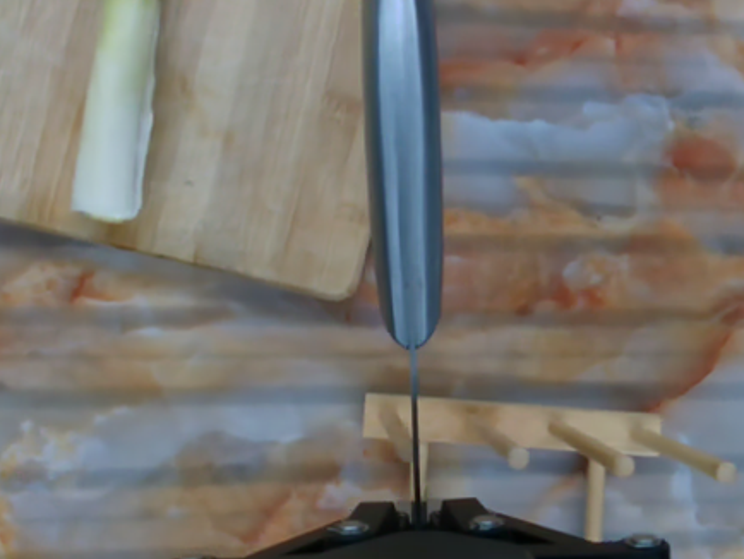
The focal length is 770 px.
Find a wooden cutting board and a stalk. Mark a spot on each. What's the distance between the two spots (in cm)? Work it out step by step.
Wooden cutting board: pixel (254, 211), depth ≈ 37.8 cm
Stalk: pixel (117, 127), depth ≈ 35.1 cm
Offset in the image plane ≈ 6.5 cm
Depth offset = 37.8 - 35.1 = 2.7 cm
Straight-line distance = √(offset in the image plane² + depth offset²) = √(6.5² + 2.7²) = 7.0 cm
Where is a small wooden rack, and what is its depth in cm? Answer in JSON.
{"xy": [513, 427], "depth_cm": 40.4}
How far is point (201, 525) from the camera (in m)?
0.390
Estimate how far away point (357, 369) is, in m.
0.402
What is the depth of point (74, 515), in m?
0.382
